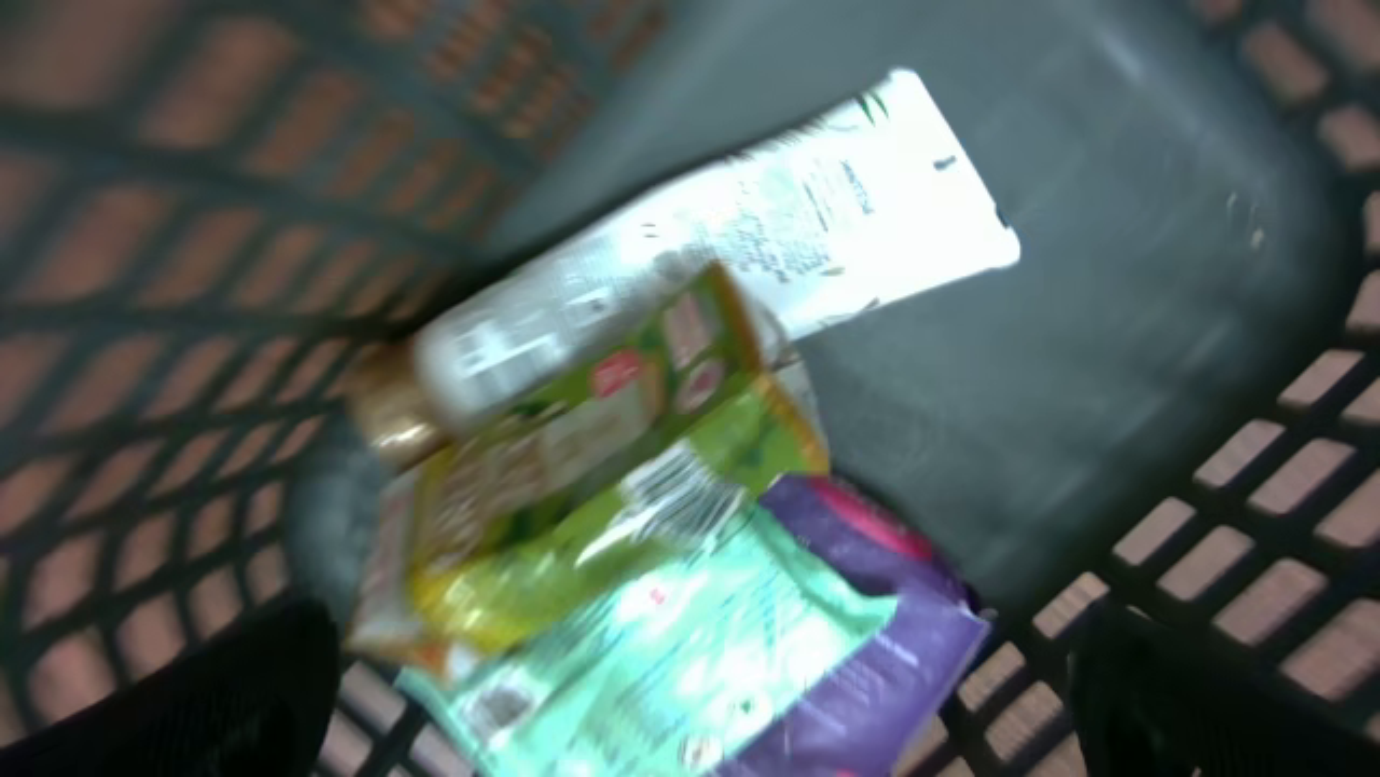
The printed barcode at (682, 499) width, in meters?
0.024

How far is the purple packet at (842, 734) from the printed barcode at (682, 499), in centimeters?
9.9

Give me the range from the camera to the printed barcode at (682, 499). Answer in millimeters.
166

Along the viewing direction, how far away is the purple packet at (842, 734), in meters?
0.207

